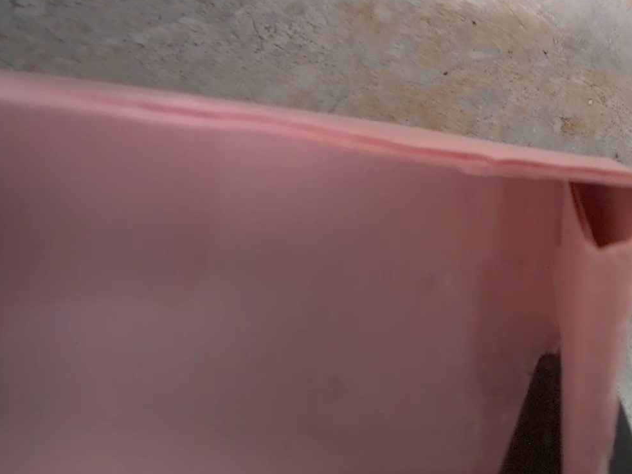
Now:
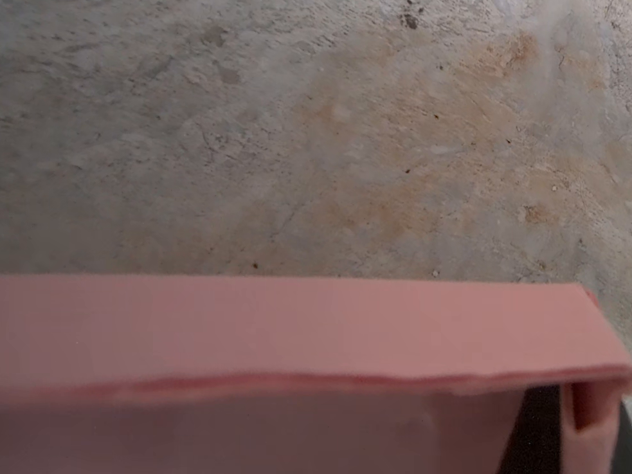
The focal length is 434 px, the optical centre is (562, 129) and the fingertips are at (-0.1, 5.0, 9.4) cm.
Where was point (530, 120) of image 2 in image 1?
[566, 33]
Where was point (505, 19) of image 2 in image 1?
out of view
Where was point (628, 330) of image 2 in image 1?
out of view
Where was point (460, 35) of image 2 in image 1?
out of view
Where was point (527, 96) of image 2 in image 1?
[564, 9]
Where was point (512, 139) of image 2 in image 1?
[548, 51]
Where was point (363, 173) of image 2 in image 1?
[403, 71]
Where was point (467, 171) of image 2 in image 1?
[503, 78]
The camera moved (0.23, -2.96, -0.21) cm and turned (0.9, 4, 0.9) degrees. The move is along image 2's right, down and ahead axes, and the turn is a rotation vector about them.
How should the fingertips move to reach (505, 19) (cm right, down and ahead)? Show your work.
Same point in image 1: out of view, so can't triangulate
Estimated depth: about 18.0 cm
Right of the camera: about -2.4 cm
Down from the camera: about -4.3 cm
From the fingertips = (right, down, depth) - fingertips = (-2.4, -4.3, 18.0) - (-0.1, 5.0, 9.4) = (-2.3, -9.3, 8.6) cm
Is that point where the fingertips would close? no
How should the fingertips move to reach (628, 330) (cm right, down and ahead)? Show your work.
Same point in image 1: out of view, so can't triangulate
Estimated depth: about 17.5 cm
Right of the camera: about 2.7 cm
Down from the camera: about 7.6 cm
From the fingertips = (right, down, depth) - fingertips = (2.7, 7.6, 17.5) - (-0.1, 5.0, 9.4) = (2.8, 2.6, 8.1) cm
Is that point where the fingertips would close? no
